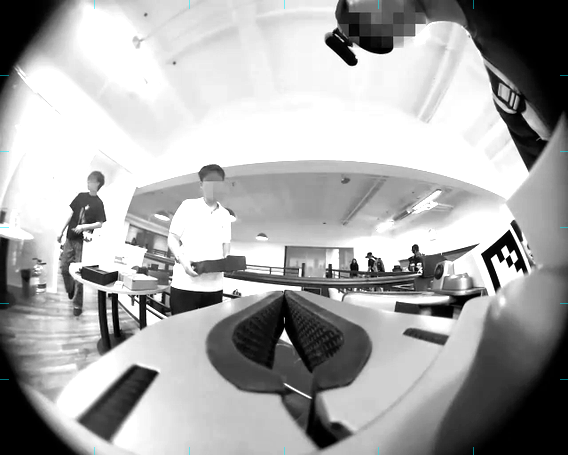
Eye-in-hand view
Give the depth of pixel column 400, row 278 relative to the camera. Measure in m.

0.96 m

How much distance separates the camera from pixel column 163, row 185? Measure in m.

1.97 m

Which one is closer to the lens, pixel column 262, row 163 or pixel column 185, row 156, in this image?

Pixel column 262, row 163

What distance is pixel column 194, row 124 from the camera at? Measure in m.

2.22 m

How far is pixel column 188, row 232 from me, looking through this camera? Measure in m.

0.83 m

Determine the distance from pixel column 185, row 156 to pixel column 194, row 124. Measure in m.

1.11 m

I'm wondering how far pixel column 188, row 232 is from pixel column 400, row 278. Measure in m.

1.80 m

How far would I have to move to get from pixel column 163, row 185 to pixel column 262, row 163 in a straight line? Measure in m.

2.05 m

